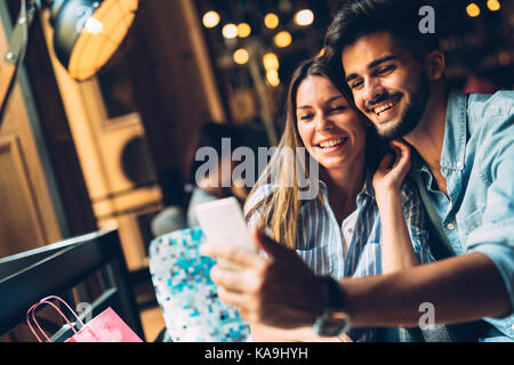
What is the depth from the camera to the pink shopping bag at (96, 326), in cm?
91.6
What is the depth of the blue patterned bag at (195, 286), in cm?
126.4
